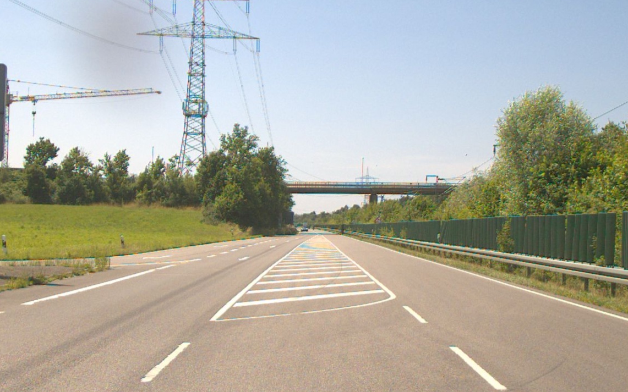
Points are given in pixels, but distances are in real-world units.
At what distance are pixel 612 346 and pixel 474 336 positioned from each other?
188 cm

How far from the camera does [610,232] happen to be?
21.2m

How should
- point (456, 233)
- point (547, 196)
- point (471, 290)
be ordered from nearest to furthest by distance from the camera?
point (471, 290)
point (547, 196)
point (456, 233)

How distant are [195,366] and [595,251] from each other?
1510 centimetres

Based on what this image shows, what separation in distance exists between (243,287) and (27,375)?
44.7 ft

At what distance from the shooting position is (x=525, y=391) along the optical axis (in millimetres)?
8524

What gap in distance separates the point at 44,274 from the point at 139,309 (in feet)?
27.4

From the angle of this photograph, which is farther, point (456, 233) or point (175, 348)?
point (456, 233)

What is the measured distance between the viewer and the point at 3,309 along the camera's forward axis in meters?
15.5

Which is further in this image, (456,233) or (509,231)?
(456,233)

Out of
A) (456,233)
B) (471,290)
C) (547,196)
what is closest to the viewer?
(471,290)

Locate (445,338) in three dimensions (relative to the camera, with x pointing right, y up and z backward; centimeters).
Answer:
(182, -189, -1235)

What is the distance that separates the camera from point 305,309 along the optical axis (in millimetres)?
16208

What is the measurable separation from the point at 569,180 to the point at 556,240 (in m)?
8.16

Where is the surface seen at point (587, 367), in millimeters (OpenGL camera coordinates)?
(3047, -1826, -9997)

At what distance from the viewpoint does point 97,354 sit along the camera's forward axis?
10559 mm

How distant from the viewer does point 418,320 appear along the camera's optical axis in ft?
48.4

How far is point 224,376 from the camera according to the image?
9.26 meters

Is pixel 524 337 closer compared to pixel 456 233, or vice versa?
pixel 524 337

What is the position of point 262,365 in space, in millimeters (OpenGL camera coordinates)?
(-576, -1799, -9803)

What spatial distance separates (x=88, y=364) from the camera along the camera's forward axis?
386 inches

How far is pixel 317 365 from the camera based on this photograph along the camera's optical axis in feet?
32.4

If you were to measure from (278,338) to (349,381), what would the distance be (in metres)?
3.48
